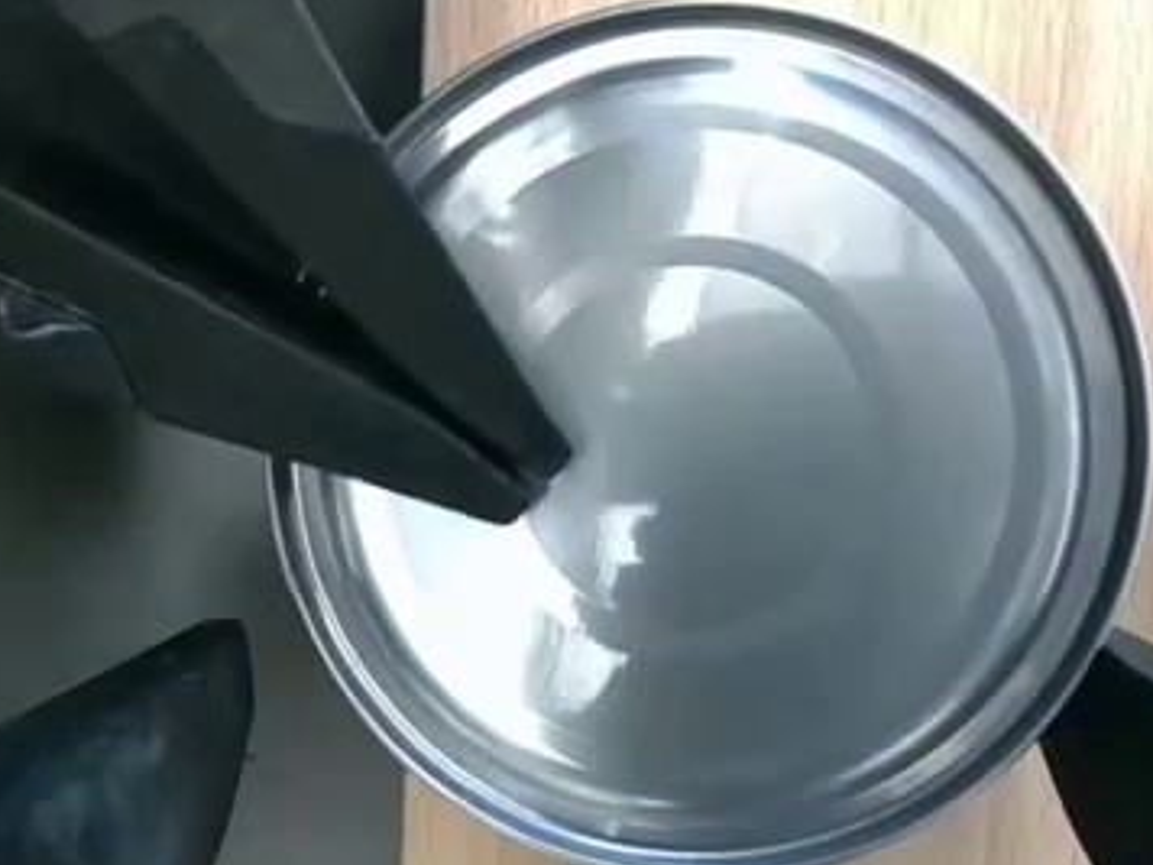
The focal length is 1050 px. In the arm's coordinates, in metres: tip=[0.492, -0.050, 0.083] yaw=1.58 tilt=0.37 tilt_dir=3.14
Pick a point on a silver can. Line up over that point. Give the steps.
Silver can: pixel (717, 435)
Where the gripper would land: (664, 679)
Gap right in the picture ≈ 0.005 m
Gap up in the picture ≈ 0.026 m
Picture right, in the arm's axes = (cos(yaw), sin(yaw)) = (cos(1.58), sin(1.58)) = (-0.009, 1.000)
Picture up, in the arm's axes = (-sin(yaw), cos(yaw)) = (-1.000, -0.009)
Move = gap right · picture right + gap up · picture up = 0.005 · (-0.009, 1.000) + 0.026 · (-1.000, -0.009) = (-0.026, 0.005) m
Target = tip + move = (0.492, -0.050) + (-0.026, 0.005) = (0.466, -0.045) m
Length of the move = √((-0.026)² + 0.005²) = 0.026 m
Lined up already (within 0.02 m)? 0.026 ≥ 0.02, so no
